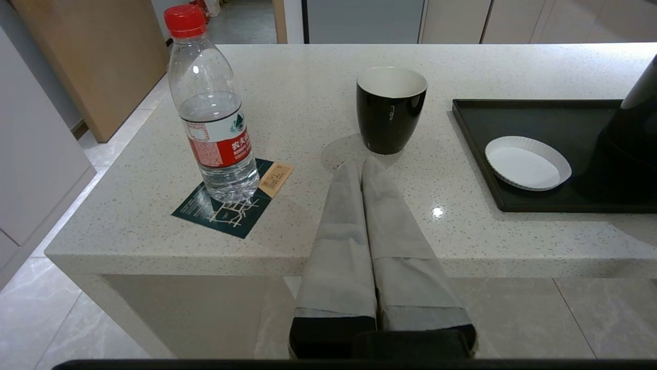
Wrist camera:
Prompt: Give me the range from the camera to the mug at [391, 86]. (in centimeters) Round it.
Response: 47 centimeters.

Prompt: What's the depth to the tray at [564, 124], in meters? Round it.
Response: 0.52 meters.

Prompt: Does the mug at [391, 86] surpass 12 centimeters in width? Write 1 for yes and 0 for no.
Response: 0

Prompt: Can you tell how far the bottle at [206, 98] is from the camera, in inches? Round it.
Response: 12 inches.

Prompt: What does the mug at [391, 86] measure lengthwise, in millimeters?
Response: 121 millimeters.

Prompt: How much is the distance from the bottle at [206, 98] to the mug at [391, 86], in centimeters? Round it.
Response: 26 centimeters.

